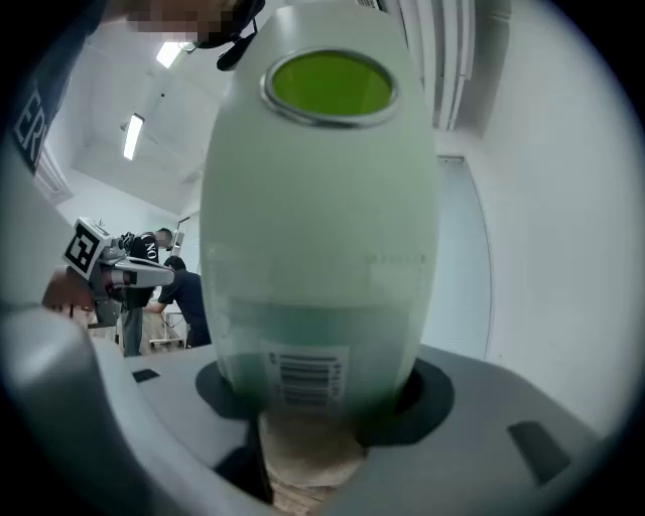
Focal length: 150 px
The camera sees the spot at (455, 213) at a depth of 85.7 cm.
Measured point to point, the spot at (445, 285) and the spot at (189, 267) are 316.4 cm apart.
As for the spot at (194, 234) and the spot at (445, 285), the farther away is the spot at (194, 234).
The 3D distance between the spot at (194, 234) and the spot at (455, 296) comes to 351.0 cm.
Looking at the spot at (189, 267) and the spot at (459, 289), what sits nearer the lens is the spot at (459, 289).
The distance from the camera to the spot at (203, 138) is 181.6 cm.
